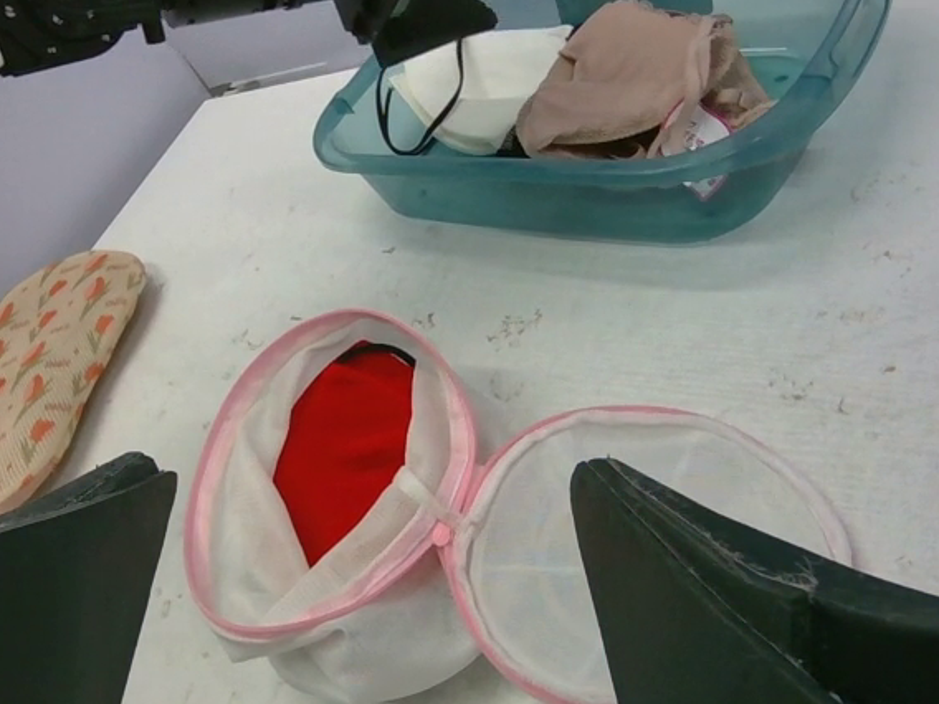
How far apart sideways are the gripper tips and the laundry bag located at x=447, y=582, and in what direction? 34 millimetres right
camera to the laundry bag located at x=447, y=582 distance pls 334 millimetres
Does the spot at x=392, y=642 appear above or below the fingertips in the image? below
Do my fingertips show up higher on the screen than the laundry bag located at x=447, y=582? yes
